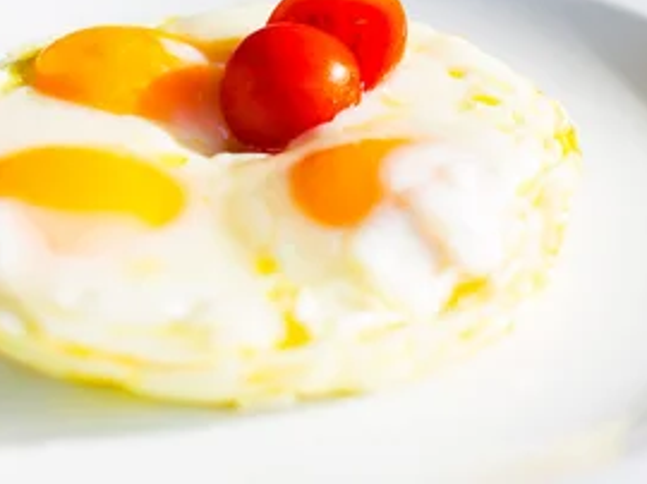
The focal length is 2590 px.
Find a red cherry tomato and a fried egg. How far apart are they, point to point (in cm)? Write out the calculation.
Red cherry tomato: at (286, 85), depth ≈ 42.7 cm
Fried egg: at (224, 228), depth ≈ 41.4 cm
Offset across the image ≈ 2.5 cm
Depth offset = 42.7 − 41.4 = 1.3 cm
Straight-line distance = √(offset across the image² + depth offset²) = √(2.5² + 1.3²) = 2.8 cm
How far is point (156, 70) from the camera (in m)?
0.445
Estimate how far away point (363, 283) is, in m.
0.408
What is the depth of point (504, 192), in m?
0.422
